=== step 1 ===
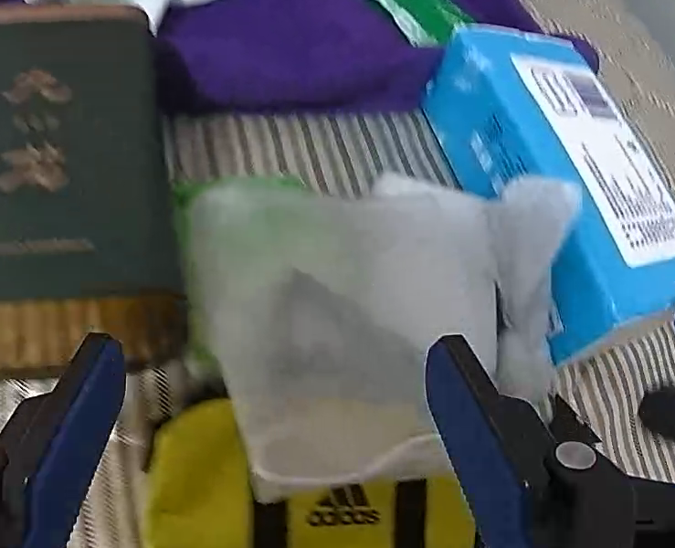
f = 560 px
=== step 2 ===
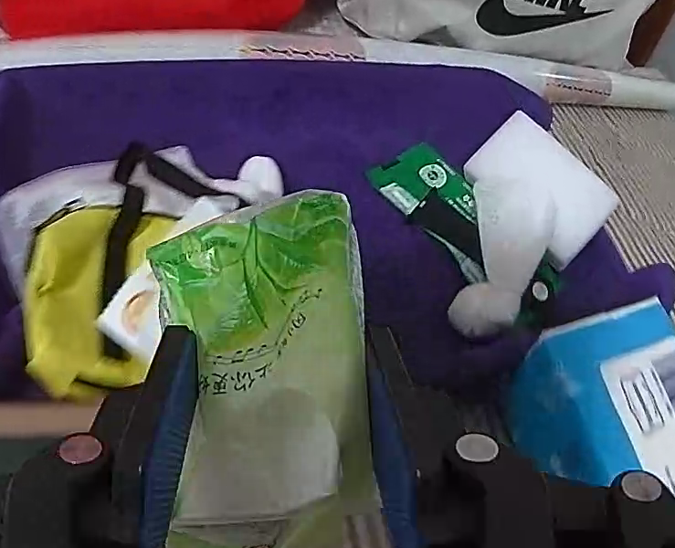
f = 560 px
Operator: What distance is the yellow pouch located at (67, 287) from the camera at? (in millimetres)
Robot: 181
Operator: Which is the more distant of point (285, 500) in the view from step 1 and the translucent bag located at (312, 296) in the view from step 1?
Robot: translucent bag located at (312, 296) in the view from step 1
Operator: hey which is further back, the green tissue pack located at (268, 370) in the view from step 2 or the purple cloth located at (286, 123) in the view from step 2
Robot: purple cloth
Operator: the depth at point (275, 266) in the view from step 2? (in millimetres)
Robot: 122
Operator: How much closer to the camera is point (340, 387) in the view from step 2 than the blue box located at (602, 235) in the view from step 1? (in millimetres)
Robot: 90
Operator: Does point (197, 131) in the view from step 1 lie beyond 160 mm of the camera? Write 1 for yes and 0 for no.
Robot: 1
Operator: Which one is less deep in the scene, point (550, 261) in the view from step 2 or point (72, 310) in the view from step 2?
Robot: point (72, 310) in the view from step 2
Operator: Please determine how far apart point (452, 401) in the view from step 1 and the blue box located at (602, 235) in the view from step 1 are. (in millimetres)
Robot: 133
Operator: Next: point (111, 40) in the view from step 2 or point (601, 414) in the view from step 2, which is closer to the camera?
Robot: point (601, 414) in the view from step 2
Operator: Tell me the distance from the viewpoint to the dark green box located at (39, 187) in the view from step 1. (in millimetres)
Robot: 131
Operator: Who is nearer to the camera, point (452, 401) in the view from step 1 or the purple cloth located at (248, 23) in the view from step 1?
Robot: point (452, 401) in the view from step 1
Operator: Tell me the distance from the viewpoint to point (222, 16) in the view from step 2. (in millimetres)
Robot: 362
